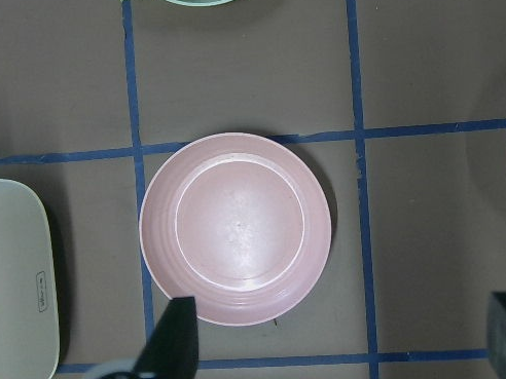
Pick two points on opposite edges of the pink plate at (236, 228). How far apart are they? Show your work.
Physical size ≈ 20.1 cm
Opposite edges: (155, 175), (316, 281)
Apparent size = √((316 − 155)² + (281 − 175)²) = 193 px
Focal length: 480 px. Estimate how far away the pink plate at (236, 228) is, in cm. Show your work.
Distance from the camera = focal length × physical size ÷ apparent size = 480 × 20.1 ÷ 193 = 50.0 cm
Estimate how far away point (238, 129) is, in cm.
51.9
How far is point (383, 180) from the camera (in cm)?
50.8
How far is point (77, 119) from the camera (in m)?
0.529
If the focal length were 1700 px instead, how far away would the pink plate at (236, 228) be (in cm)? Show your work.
Distance from the camera = focal length × physical size ÷ apparent size = 1700 × 20.1 ÷ 193 = 177.0 cm
